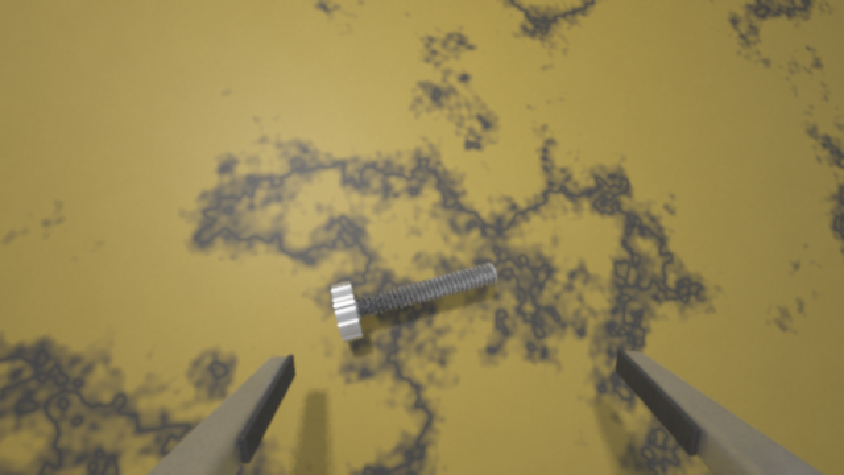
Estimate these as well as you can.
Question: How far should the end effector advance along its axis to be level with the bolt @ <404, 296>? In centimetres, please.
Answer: Something like 2.4 cm.

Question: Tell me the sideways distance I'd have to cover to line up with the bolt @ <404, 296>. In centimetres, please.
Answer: Approximately 1.5 cm to the left.

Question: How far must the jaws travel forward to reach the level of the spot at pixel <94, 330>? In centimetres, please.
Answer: Around 1.9 cm forward.

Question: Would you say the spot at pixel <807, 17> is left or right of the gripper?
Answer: Right, I think.

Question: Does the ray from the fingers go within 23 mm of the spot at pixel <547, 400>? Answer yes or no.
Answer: no

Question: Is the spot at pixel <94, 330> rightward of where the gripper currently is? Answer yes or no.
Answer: no

